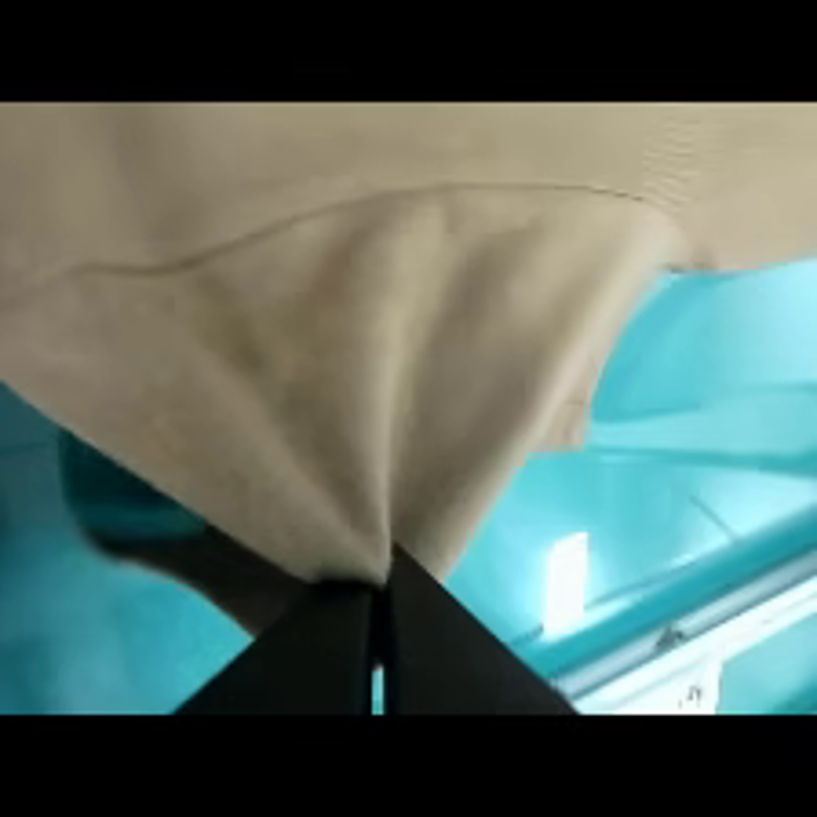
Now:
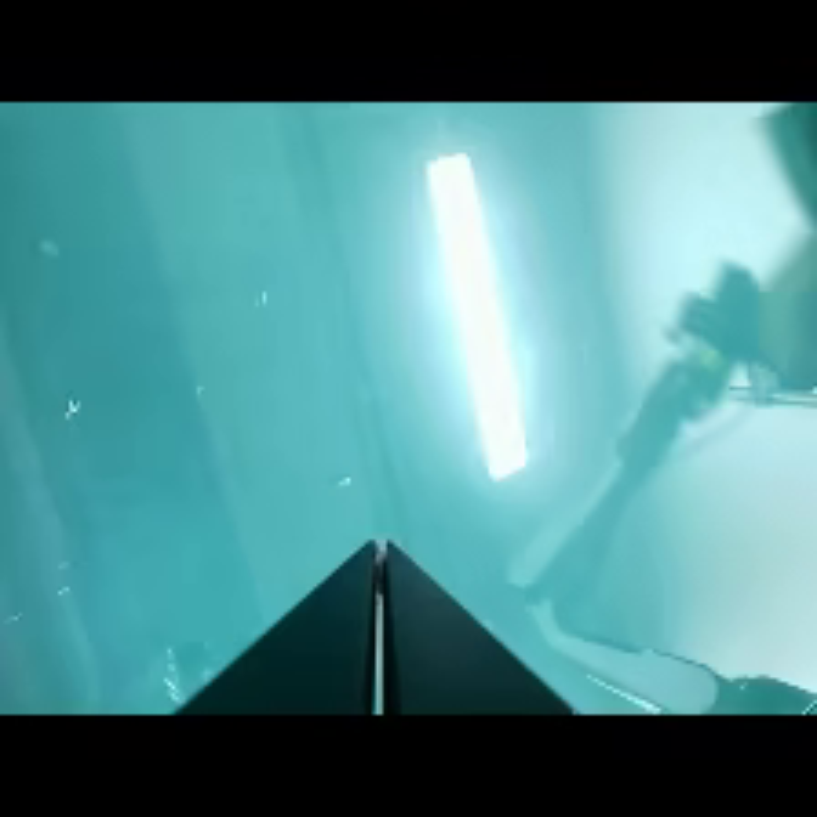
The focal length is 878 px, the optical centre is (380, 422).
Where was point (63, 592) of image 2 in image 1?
out of view
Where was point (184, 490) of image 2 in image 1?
out of view
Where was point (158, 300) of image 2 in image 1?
out of view
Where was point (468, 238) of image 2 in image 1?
out of view
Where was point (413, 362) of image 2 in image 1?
out of view
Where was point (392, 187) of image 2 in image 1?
out of view
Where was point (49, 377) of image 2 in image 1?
out of view
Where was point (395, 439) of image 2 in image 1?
out of view
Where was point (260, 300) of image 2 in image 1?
out of view
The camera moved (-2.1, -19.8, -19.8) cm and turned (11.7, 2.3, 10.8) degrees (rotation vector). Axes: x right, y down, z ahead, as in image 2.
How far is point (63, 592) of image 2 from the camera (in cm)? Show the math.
Same point in image 1: out of view, so can't triangulate
Depth ≈ 35.8 cm
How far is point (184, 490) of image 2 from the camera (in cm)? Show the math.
Same point in image 1: out of view, so can't triangulate
Depth ≈ 38.2 cm
